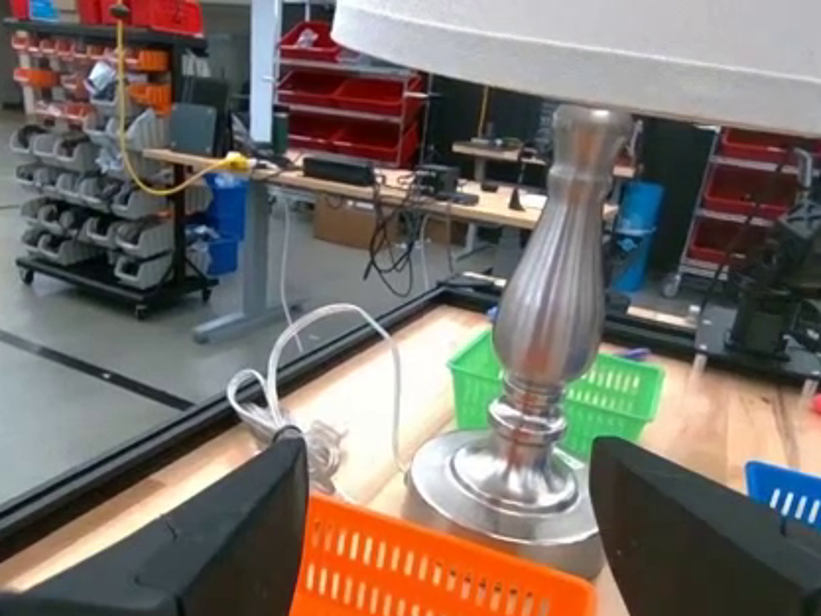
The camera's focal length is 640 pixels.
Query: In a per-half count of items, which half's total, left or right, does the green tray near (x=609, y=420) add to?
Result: Right
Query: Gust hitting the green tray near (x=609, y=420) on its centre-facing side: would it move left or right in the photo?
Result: Right
